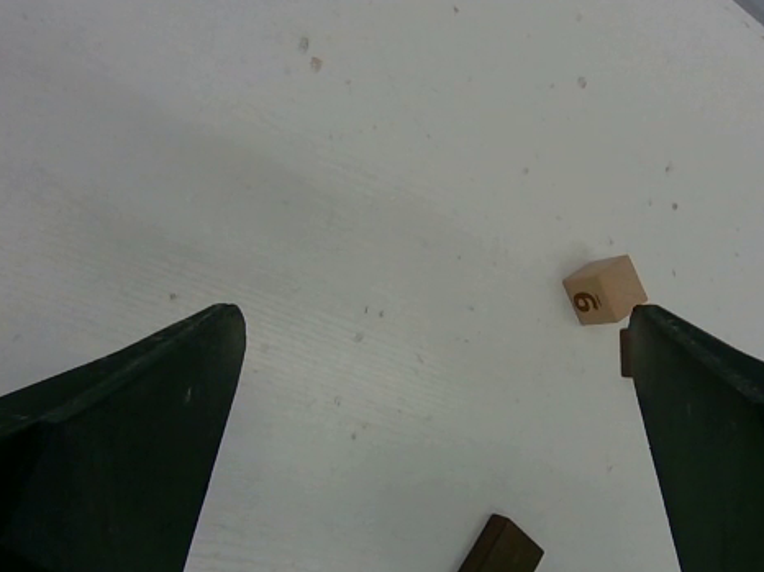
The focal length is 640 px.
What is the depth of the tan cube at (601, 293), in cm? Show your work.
Actual size ≈ 4.0 cm
Opposite edges: (573, 306), (638, 278)
Apparent size = √((638 - 573)² + (306 - 278)²) = 71 px
Depth = focal length × actual size / apparent size = 640 × 4.0 / 71 = 36.1 cm
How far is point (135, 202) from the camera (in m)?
0.264
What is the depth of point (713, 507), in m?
0.100
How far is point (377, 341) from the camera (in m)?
0.310
